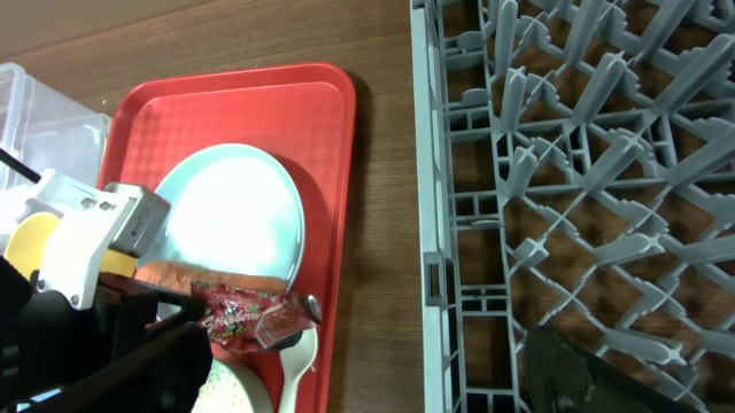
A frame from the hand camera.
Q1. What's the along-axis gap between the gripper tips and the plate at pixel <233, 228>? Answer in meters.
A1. 0.247 m

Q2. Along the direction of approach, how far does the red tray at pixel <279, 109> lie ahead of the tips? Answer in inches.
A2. 12.4 in

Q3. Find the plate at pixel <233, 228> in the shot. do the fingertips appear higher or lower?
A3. Lower

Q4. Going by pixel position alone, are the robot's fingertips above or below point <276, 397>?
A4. Above

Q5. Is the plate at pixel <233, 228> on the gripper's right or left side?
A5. Left

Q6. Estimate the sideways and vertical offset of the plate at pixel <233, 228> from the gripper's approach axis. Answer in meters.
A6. Left 0.128 m and down 0.099 m

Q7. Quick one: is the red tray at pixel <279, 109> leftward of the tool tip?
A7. Yes

